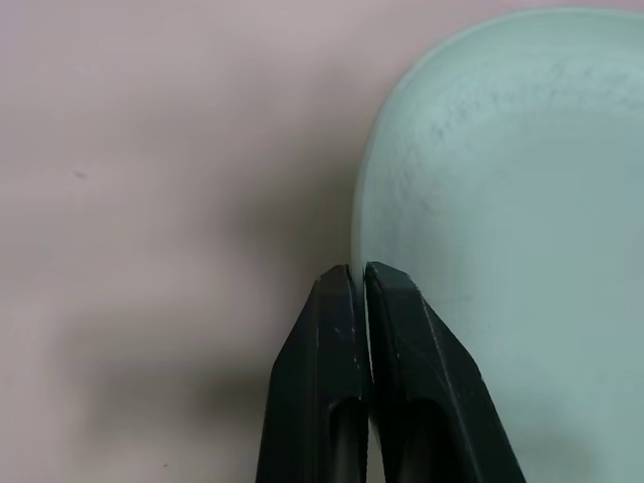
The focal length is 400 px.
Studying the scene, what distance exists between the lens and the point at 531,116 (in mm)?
142

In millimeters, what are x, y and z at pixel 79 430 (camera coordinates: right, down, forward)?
(-62, 48, 100)

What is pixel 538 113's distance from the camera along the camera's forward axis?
14.3cm

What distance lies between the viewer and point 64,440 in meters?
0.10

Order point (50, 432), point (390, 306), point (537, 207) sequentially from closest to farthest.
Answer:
point (390, 306) < point (50, 432) < point (537, 207)

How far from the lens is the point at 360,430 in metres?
0.06

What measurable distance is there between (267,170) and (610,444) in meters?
0.13

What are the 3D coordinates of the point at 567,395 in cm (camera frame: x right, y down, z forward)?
(6.9, 4.3, 11.1)

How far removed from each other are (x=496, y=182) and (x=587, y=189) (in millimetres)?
37

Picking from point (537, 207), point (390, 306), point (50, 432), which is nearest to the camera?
point (390, 306)

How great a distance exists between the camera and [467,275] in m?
0.12

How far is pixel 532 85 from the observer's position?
0.464ft

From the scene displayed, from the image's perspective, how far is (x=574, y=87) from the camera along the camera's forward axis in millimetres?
146

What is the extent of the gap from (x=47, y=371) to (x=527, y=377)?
130 millimetres

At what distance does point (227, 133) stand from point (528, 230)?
101 mm

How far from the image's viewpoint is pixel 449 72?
13.0cm

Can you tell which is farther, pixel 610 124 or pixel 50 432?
pixel 610 124

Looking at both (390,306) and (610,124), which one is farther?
(610,124)

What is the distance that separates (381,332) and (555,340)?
0.232 ft

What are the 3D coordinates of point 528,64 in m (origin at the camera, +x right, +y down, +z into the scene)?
(0.072, -0.063, 0.137)

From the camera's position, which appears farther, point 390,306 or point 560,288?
point 560,288

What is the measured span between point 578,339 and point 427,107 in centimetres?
8.3

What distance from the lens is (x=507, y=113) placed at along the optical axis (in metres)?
0.14
